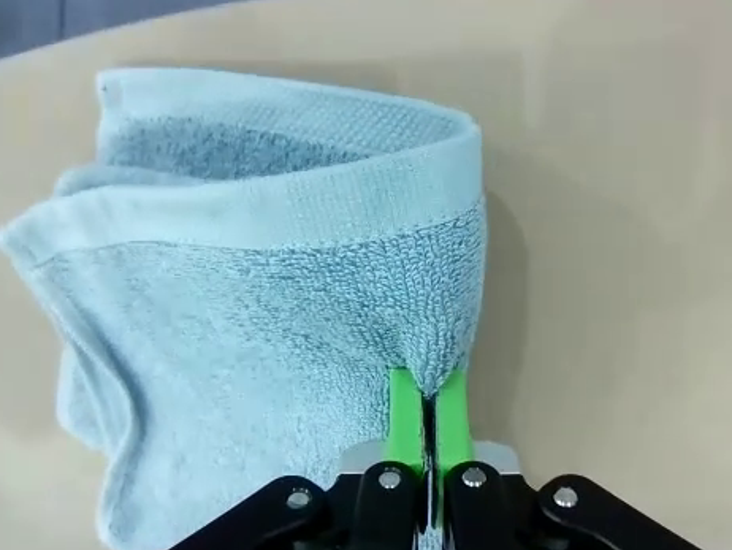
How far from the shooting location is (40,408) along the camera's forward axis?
0.853 ft

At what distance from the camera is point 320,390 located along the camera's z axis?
161 millimetres

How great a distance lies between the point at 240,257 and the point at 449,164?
0.059m

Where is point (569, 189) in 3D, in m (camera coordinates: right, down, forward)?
(0.069, -0.029, 0.185)

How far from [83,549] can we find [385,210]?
0.915 ft

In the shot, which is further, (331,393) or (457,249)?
(331,393)

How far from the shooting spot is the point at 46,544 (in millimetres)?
282

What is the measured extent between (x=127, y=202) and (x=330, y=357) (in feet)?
0.238

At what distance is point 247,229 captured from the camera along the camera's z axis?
0.141m

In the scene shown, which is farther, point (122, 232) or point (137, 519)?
point (137, 519)

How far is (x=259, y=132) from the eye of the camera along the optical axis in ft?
0.556

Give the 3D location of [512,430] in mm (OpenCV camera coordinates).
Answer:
(54, 58, 203)

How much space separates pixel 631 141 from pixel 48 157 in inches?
9.72

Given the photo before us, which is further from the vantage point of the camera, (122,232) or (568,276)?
(568,276)

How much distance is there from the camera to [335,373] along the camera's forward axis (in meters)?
0.156

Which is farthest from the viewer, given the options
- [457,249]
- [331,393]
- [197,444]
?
[197,444]

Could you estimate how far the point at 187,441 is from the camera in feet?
0.613

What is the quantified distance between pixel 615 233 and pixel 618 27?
73 mm

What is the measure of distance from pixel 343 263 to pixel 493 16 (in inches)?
4.34

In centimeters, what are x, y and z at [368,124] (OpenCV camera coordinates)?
(0.0, -4.1, 15.5)

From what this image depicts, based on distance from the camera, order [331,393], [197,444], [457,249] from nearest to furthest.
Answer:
1. [457,249]
2. [331,393]
3. [197,444]

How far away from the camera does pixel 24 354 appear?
257 millimetres

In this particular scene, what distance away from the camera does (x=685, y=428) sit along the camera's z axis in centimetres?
18.6
